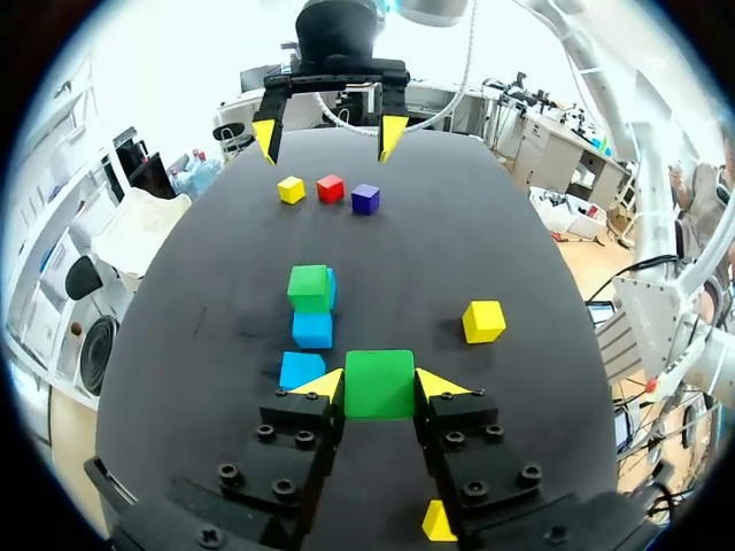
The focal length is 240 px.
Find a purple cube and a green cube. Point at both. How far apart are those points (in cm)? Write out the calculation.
Purple cube: at (365, 195), depth ≈ 31.7 cm
Green cube: at (379, 375), depth ≈ 10.2 cm
Difference in the image plane ≈ 16.0 cm
Depth difference = 31.7 − 10.2 = 21.5 cm
Total distance = √(difference in the image plane² + depth difference²) = √(16.0² + 21.5²) = 26.8 cm
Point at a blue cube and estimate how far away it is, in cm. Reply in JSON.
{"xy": [312, 327], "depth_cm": 19.9}
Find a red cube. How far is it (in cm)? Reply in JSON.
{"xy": [330, 188], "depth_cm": 33.5}
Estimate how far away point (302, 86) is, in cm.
16.7
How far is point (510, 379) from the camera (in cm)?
19.9
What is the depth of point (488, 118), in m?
2.02
